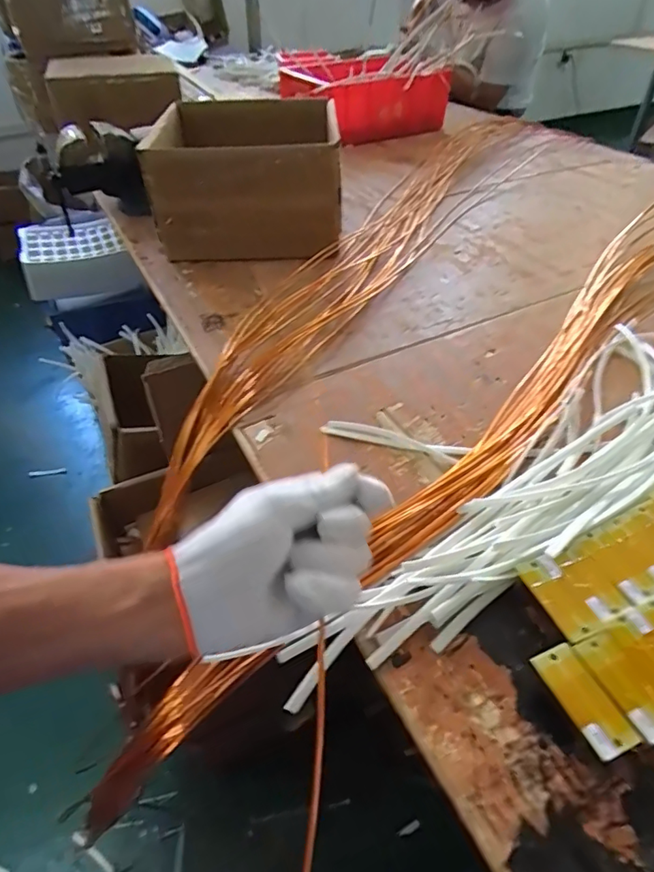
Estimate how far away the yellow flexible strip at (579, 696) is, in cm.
35.2
